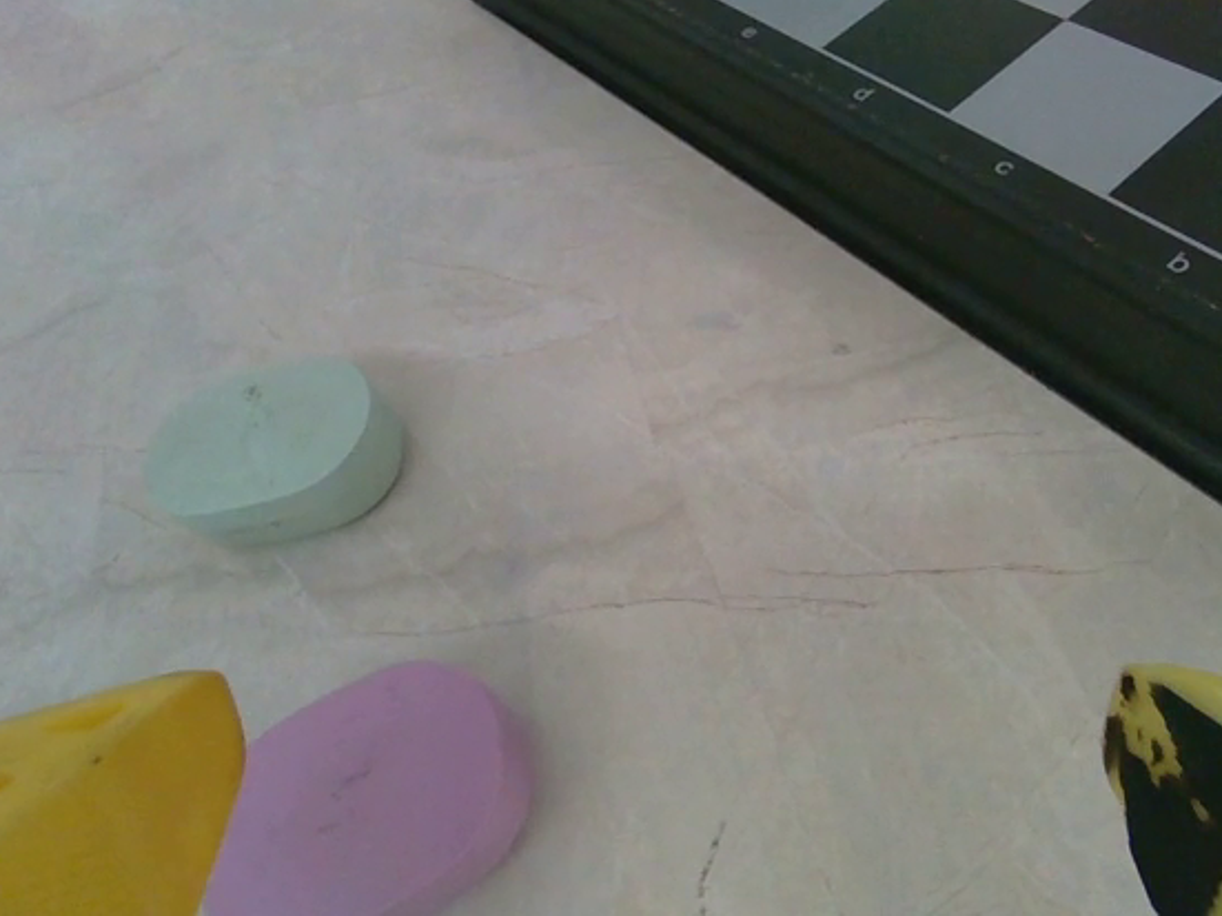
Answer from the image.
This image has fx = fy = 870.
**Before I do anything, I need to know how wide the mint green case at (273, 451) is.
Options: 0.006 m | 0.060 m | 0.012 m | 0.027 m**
0.060 m

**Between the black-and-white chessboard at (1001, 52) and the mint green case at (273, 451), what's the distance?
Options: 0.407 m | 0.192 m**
0.192 m

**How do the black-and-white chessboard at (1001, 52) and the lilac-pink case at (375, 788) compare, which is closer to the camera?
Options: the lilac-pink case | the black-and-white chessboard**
the lilac-pink case

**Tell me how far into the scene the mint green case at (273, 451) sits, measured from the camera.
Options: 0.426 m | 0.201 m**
0.201 m

